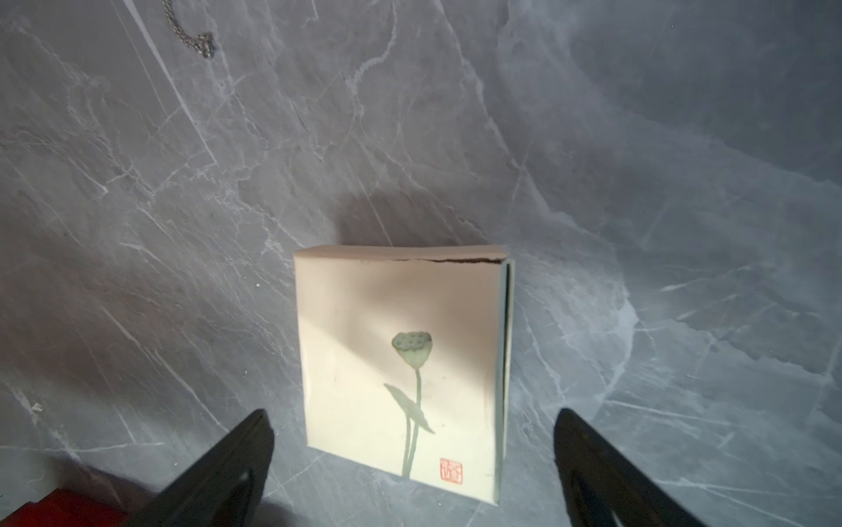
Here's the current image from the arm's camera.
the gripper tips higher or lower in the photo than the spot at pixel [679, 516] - higher
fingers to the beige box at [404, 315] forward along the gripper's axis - 3 cm
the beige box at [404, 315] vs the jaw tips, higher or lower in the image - higher
